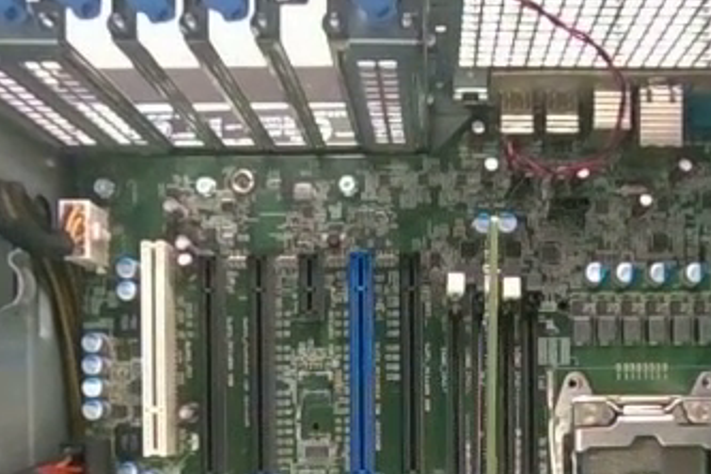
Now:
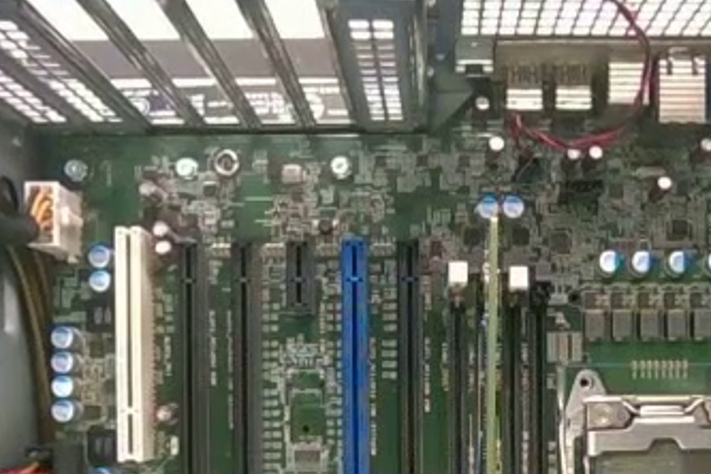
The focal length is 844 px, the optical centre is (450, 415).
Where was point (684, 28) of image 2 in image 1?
[662, 61]
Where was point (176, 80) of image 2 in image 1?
[196, 105]
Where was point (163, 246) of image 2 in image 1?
[184, 258]
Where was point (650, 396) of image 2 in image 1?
[632, 396]
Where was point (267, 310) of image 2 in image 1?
[280, 317]
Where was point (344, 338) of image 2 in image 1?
[351, 343]
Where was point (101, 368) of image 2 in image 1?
[127, 370]
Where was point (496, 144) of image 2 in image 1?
[491, 164]
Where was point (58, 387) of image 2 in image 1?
[88, 388]
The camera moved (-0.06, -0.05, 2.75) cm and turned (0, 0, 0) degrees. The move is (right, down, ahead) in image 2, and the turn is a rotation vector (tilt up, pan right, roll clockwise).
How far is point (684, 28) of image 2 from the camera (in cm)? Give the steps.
Match in image 1: (662, 61)
Lens distortion: small
Corrected for the turn = (662, 61) rotated by (0, 0, 0) degrees = (662, 61)
Parallax in y = 61 - 28 = 33 px
Pixels from centre = 61 - 415 = -354 px
Depth = (focal length * move down - pixels from centre * move ahead) / parallax = (844 * (-0.05) - (-354) * 2.75) / 33 = (-42.2 - (-973.5)) / 33 = 931.3 / 33 = 28.2 cm
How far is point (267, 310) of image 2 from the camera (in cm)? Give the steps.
Match in image 1: (280, 317)
Lens distortion: small
Corrected for the turn = (280, 317) rotated by (0, 0, 0) degrees = (280, 317)
Parallax in x = 280 - 267 = 13 px
Pixels from centre = 280 - 450 = -170 px
Depth = (focal length * move right - pixels from centre * move ahead) / parallax = (844 * (-0.06) - (-170) * 2.75) / 13 = (-50.64 - (-467.5)) / 13 = 416.86 / 13 = 32.1 cm
